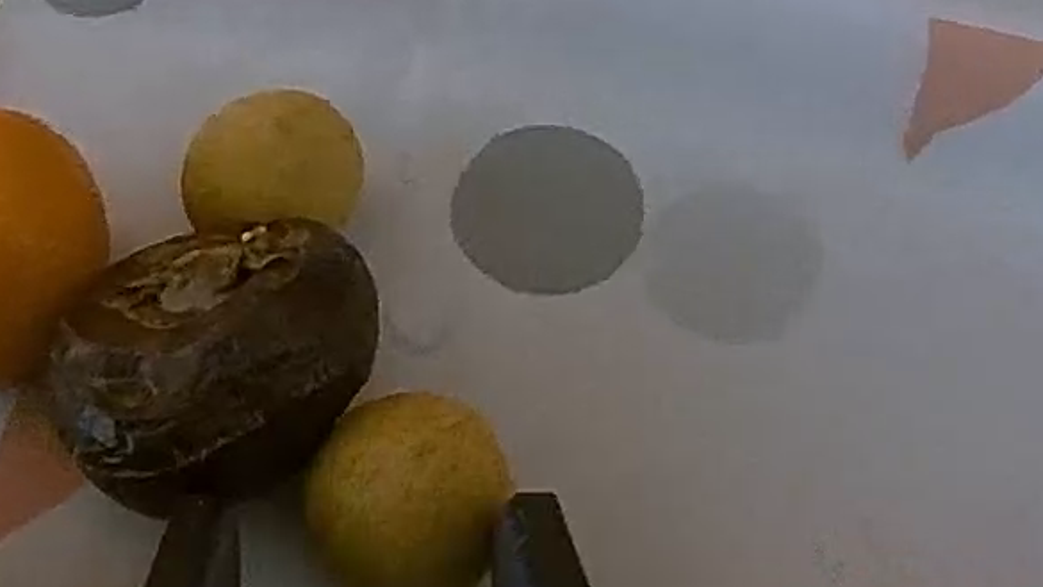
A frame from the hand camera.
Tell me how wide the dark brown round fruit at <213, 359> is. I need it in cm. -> 4.2 cm
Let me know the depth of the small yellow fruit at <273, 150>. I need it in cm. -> 16.0 cm
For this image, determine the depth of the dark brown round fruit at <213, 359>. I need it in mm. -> 127 mm
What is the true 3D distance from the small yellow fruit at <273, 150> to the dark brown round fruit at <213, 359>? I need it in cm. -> 4.2 cm
